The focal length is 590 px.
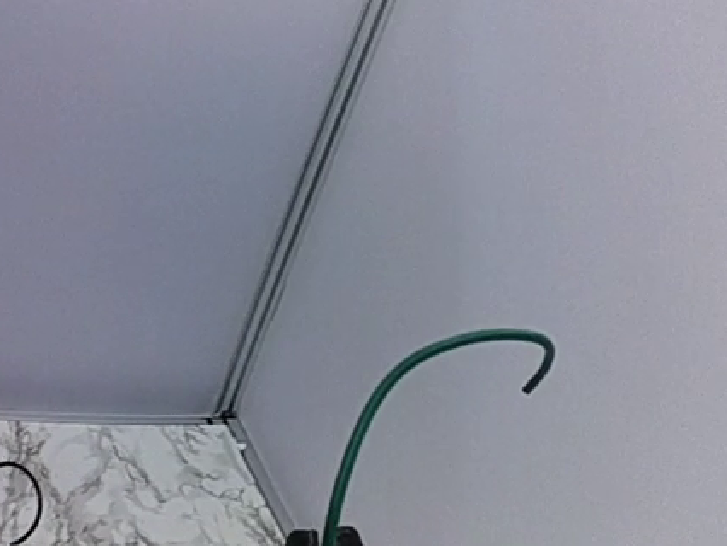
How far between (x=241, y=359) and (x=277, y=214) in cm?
26.8

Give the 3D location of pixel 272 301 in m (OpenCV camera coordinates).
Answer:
(-0.148, 0.046, 0.951)

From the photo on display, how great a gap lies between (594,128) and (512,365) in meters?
0.242

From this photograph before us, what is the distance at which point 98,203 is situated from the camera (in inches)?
29.06

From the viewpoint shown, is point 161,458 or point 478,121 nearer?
point 478,121

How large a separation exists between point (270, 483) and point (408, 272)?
42.4 cm

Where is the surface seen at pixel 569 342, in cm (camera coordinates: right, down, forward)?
(19.0, 6.4, 51.9)

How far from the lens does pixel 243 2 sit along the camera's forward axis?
70.6 centimetres

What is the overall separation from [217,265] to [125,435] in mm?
305

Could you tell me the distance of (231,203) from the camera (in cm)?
85.0

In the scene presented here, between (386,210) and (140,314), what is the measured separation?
1.352 ft

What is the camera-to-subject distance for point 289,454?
0.864 metres

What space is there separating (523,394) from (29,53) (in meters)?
0.673

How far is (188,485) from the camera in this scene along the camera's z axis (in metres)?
0.804

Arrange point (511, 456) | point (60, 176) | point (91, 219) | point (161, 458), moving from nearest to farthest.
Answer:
point (511, 456) → point (60, 176) → point (91, 219) → point (161, 458)

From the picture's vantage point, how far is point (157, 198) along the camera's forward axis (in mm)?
783

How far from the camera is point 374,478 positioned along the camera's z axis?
0.704 meters

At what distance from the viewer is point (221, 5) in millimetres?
693

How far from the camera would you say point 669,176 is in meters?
0.453

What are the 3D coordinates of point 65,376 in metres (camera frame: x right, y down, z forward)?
(-0.467, 0.167, 0.839)

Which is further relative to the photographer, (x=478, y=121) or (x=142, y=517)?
(x=142, y=517)

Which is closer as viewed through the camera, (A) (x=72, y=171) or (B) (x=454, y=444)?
(B) (x=454, y=444)

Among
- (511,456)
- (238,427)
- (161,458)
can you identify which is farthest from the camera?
(238,427)
